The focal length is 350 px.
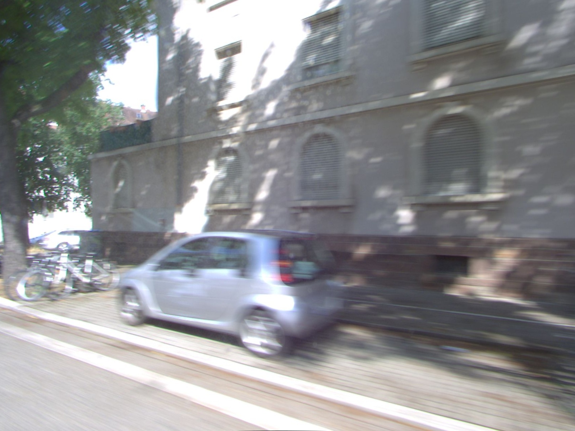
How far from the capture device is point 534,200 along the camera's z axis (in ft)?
22.1

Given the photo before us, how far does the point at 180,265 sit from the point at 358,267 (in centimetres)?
443

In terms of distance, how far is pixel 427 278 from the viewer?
7555 mm

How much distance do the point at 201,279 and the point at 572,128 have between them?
22.7 feet

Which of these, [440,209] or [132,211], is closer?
[440,209]

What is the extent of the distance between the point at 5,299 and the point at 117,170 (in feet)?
24.3

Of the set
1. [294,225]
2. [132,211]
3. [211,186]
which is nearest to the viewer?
[294,225]

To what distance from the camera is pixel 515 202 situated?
22.6ft

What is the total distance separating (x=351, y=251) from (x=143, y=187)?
815cm

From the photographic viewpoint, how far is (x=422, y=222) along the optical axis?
25.4 feet

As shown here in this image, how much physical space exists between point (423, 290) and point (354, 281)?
1550mm

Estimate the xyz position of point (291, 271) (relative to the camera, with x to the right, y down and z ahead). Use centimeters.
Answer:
(5, 66, 433)

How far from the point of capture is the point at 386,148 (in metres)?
8.15

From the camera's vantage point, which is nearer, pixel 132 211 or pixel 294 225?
pixel 294 225

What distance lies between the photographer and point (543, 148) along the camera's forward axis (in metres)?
6.67

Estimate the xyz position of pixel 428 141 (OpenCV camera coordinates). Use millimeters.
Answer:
(3074, -1557, 7833)

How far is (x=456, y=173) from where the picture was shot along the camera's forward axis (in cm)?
752

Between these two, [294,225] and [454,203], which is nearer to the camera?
[454,203]

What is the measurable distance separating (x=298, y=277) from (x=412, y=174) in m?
4.52

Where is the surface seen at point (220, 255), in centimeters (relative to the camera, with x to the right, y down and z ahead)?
(-122, 71, 640)

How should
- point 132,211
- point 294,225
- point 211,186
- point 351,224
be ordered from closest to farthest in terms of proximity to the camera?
point 351,224 → point 294,225 → point 211,186 → point 132,211

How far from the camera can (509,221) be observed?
22.7ft

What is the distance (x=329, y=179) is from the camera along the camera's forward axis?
9023 millimetres
